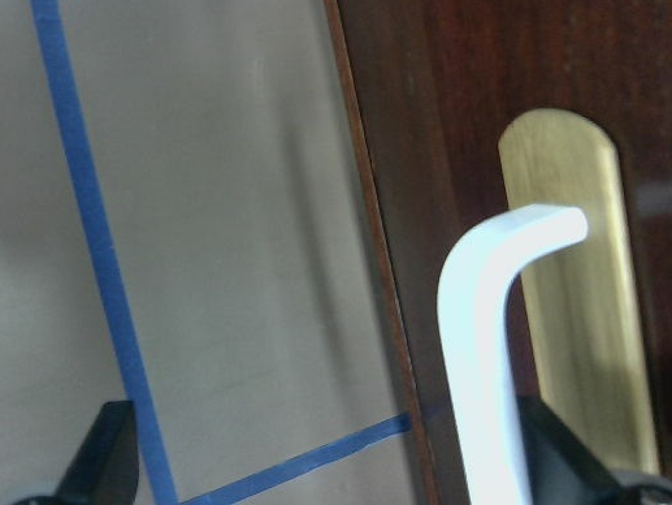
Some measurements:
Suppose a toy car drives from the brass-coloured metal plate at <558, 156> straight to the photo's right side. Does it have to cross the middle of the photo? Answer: No.
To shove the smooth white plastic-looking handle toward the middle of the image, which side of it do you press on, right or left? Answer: Right.
